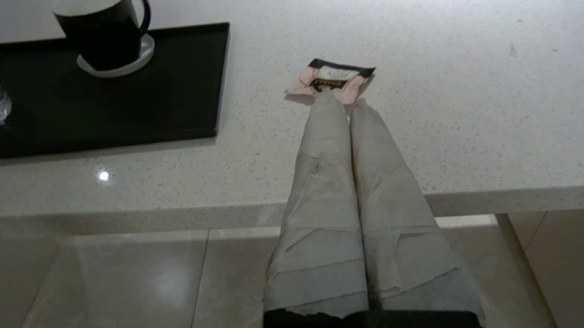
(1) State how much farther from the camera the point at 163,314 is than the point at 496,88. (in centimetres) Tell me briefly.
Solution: Estimated 75.7cm.
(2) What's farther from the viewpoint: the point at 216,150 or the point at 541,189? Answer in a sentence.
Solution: The point at 216,150 is deeper.
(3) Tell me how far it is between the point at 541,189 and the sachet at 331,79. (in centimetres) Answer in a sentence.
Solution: It comes to 25.4cm.
